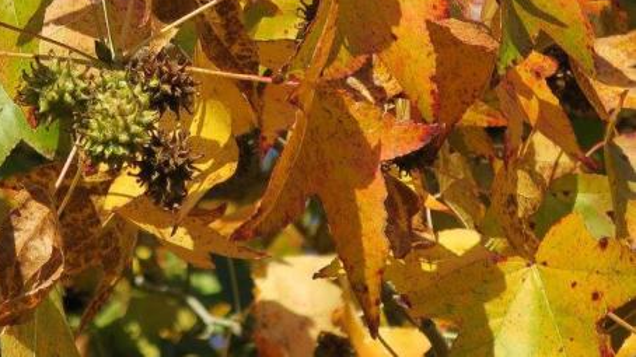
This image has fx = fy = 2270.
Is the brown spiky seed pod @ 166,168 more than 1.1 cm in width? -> yes
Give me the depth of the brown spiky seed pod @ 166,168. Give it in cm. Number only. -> 76.9
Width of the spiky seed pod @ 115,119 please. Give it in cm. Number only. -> 3.1
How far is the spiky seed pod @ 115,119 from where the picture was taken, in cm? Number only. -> 74.3
